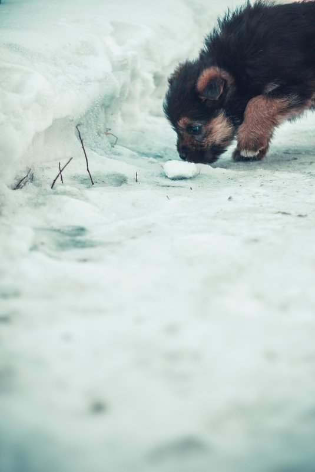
How much length does the stick in snow at (85, 153) have? Use meters. Answer in JSON. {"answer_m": 0.082}
Report the longest visible dimension of the lump of snow at (180, 170). Use meters. Answer in JSON. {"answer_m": 0.050}
